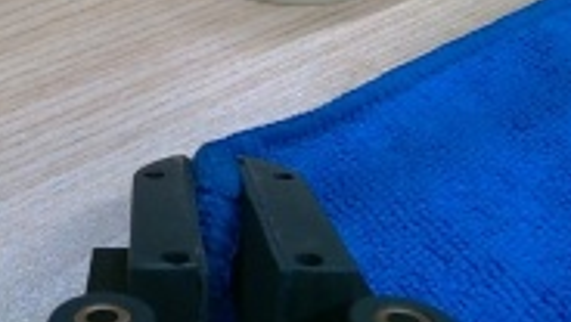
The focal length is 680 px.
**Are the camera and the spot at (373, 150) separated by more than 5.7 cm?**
Yes

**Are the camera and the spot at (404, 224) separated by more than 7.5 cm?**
Yes

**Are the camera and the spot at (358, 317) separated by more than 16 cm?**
No

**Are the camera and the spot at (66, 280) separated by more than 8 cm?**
Yes

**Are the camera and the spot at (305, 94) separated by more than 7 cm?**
Yes

